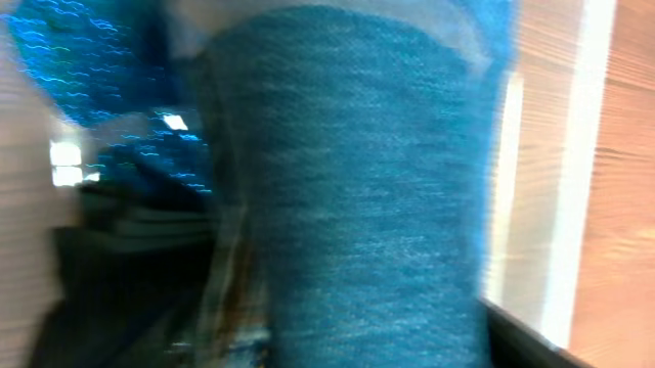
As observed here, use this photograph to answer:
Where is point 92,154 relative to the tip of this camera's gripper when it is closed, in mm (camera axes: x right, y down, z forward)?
(-135, -51, 95)

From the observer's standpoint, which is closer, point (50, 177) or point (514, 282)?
point (50, 177)

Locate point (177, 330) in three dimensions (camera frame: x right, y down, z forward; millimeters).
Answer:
(-35, 33, 76)

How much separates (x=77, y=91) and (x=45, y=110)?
21 millimetres

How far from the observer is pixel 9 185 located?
178mm

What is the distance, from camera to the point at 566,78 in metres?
0.376

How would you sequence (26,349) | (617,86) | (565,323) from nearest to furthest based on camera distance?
(26,349)
(617,86)
(565,323)

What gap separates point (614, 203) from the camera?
0.469m

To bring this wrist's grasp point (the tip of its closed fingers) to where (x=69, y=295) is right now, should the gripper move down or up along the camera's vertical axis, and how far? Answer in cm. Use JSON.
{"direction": "down", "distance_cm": 3.2}

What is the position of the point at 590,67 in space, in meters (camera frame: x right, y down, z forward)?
(0.312, -0.141, 0.393)

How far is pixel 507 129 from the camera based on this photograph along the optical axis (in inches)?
13.54

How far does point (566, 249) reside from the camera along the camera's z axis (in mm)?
431

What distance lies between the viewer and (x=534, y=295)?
41.5cm

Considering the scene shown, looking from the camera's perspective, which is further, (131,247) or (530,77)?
(530,77)

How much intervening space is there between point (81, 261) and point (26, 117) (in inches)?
3.36

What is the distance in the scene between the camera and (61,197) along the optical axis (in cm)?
18.8

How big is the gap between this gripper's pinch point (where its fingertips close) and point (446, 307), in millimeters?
39

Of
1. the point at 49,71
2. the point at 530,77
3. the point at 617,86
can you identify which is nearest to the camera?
the point at 49,71

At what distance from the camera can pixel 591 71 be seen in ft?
1.297

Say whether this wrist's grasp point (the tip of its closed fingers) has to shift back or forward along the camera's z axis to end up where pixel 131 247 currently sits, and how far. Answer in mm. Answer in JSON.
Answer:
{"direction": "forward", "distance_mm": 105}

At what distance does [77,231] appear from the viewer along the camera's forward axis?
19.3cm

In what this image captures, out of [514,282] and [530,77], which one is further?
[514,282]

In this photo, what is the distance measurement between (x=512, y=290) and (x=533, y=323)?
0.251 ft

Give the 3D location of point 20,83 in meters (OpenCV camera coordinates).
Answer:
(-0.162, -0.054, 0.173)

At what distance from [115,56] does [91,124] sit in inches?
1.58

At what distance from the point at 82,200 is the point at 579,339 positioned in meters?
0.629

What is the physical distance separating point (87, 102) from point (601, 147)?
1.800 feet
